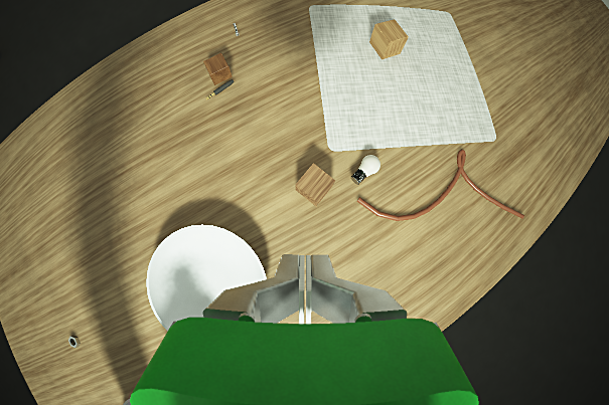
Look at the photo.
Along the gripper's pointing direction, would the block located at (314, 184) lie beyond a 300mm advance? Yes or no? no
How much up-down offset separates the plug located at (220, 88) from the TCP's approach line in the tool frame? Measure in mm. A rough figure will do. up: 105mm
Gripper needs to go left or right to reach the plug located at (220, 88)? left
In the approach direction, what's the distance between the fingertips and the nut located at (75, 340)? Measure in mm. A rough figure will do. about 103mm
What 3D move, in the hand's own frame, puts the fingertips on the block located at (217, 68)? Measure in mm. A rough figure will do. left: 115mm, up: 132mm, forward: 260mm
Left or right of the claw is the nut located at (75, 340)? left
